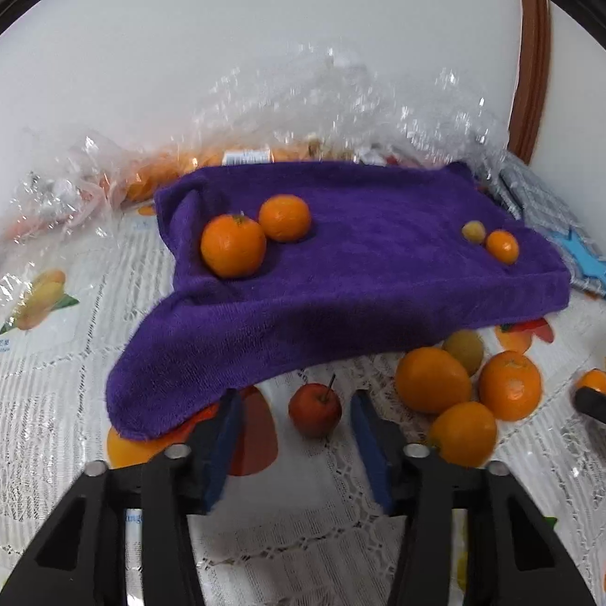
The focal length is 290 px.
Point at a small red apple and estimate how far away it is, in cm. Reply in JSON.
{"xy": [315, 408], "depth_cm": 11.1}
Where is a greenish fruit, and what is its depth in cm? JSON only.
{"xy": [464, 352], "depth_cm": 13.4}
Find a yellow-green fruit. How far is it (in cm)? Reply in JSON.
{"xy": [473, 231], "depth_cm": 23.4}
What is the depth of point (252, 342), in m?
0.127
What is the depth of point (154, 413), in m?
0.113
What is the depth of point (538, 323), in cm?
18.1
